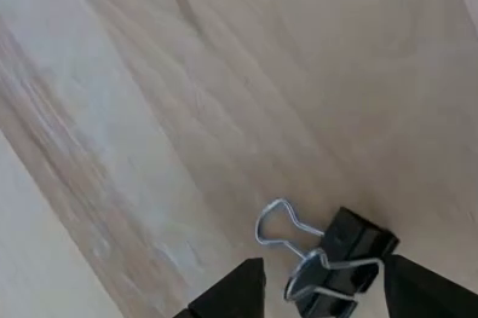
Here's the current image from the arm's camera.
**Check the distance from my fingertips to the small black binder clip at x=341, y=270.**
About 0.011 m straight-line.

